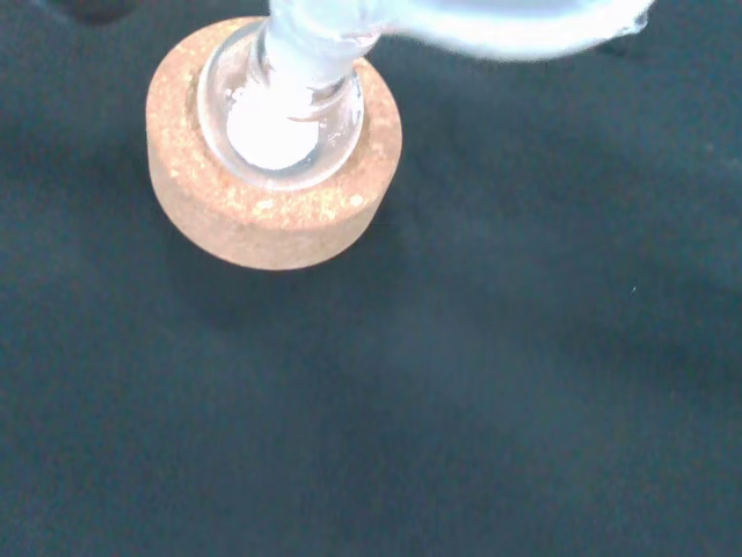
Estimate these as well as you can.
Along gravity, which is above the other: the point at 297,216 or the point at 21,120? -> the point at 297,216
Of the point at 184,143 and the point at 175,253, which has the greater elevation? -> the point at 184,143
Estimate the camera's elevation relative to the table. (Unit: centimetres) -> 21.1 centimeters
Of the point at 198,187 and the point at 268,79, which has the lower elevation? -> the point at 198,187
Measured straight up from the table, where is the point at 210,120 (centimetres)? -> 3.3 centimeters
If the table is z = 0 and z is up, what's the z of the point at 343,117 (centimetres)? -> 3.9 centimeters
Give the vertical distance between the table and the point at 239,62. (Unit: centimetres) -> 5.0 centimeters
